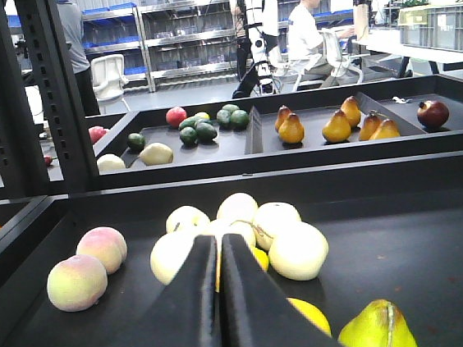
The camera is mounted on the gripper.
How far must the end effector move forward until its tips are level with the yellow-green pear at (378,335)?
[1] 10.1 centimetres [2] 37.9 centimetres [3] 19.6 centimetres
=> 3
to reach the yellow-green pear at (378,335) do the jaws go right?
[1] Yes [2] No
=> 1
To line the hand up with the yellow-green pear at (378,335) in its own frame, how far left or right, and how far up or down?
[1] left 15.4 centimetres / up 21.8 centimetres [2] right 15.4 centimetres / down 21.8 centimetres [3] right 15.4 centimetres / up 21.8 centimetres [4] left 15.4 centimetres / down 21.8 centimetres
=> 2
